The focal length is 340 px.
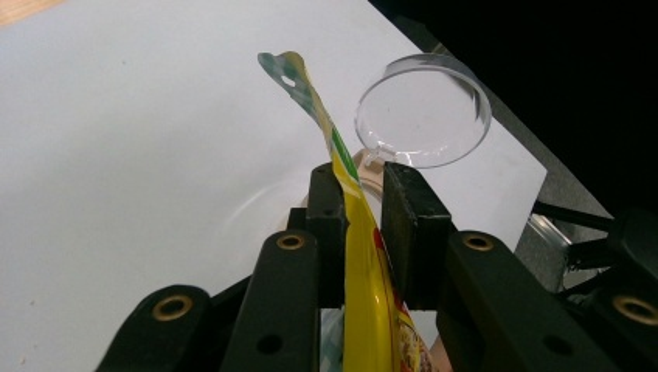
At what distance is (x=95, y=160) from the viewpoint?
10.46 inches

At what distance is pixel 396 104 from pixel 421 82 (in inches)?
0.89

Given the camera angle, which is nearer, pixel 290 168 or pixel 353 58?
pixel 290 168

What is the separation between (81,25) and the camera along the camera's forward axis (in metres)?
0.298

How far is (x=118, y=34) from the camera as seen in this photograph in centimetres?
30.8

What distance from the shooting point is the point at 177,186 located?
282 millimetres

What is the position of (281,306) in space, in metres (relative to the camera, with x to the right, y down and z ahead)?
(-0.008, 0.020, 0.057)

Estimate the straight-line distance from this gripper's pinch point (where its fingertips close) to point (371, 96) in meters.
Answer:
0.104

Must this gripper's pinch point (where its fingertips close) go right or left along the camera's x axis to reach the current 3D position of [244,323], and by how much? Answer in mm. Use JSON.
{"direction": "left", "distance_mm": 23}

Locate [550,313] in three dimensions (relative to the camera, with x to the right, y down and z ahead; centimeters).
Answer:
(3.6, 2.1, 5.4)

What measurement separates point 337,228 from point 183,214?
23.0cm

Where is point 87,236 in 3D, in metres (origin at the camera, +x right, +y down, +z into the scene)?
(-0.178, 0.037, 0.247)

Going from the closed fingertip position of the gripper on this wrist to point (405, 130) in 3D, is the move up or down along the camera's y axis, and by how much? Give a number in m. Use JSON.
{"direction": "up", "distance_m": 0.039}

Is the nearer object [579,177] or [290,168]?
[290,168]

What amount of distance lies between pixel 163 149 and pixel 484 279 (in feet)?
0.942

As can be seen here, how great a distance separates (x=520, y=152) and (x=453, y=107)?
314mm

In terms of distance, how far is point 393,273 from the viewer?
9.1 cm

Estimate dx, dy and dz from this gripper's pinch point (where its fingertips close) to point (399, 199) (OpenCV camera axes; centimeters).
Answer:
(0.9, 0.1, -2.3)

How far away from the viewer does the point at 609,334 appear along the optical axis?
0.199 feet

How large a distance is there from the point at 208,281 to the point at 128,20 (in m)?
0.255

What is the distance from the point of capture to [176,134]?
0.971ft

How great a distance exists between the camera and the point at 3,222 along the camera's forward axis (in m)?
0.232

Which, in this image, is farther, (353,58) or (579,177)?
(579,177)

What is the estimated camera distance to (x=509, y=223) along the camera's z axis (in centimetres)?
40.2

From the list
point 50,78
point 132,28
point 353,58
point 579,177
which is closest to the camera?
point 50,78

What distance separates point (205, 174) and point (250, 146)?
49 mm

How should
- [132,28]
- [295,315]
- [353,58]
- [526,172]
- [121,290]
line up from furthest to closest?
[526,172]
[353,58]
[132,28]
[121,290]
[295,315]
